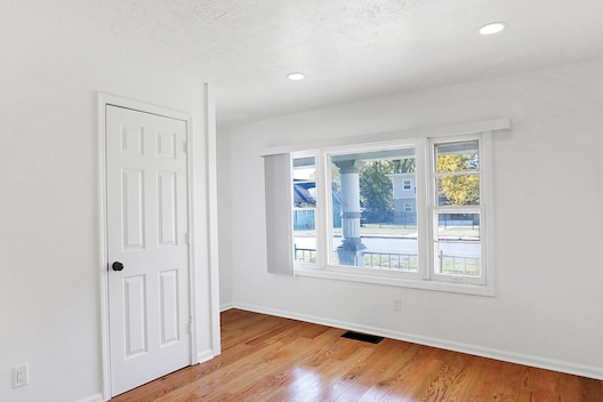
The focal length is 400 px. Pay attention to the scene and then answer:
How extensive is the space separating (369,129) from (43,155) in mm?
2912

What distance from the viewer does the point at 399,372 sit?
319 cm

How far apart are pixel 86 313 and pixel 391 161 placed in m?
3.02

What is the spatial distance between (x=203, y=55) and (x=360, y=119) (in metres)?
1.89

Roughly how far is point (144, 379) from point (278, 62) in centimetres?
259

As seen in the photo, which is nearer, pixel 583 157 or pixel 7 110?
pixel 7 110

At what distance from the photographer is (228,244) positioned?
17.2 feet

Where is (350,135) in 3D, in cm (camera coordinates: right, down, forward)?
(50, -68, 428)

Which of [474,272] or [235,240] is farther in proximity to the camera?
[235,240]

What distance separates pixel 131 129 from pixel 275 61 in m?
1.18

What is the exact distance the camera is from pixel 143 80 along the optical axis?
3.00 meters

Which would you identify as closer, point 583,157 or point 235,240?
point 583,157

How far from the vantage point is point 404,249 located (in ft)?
13.2

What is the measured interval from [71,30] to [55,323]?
181cm

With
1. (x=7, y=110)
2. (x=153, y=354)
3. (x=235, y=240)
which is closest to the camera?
(x=7, y=110)

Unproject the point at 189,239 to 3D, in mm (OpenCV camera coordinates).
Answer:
(-943, 322, 3301)

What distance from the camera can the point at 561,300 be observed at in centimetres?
326

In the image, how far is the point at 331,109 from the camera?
440 cm

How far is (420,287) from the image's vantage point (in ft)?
12.7

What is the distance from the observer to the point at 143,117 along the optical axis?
299 cm

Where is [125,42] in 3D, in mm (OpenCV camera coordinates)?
(-1152, -1030, 2590)

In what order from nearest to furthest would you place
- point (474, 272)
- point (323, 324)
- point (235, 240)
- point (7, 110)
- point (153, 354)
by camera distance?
1. point (7, 110)
2. point (153, 354)
3. point (474, 272)
4. point (323, 324)
5. point (235, 240)

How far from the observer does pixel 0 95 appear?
220 centimetres
